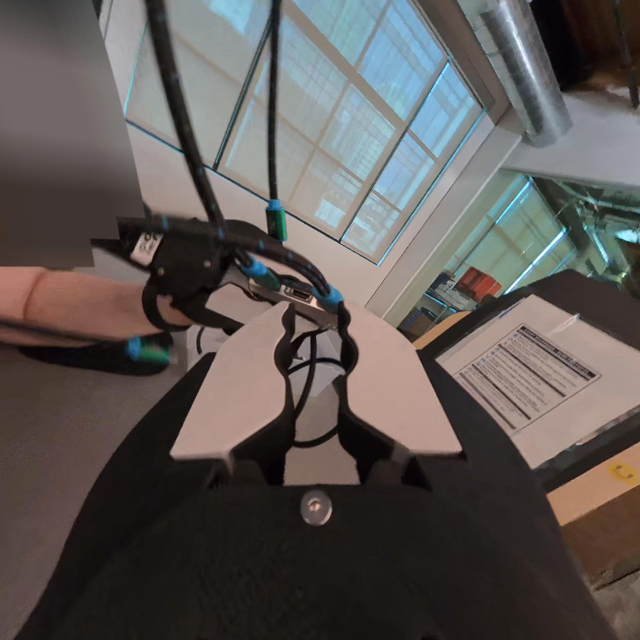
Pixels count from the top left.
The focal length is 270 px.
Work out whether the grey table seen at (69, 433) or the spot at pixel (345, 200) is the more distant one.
That's the spot at pixel (345, 200).
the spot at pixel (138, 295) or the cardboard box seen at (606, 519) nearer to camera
The spot at pixel (138, 295) is the nearer one.
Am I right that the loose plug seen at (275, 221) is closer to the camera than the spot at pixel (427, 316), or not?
Yes
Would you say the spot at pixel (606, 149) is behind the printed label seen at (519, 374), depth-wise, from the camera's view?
Yes
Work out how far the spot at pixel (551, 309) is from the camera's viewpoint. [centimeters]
45.8 centimeters from the camera.
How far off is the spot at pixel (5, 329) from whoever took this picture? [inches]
The depth is 12.8 inches.
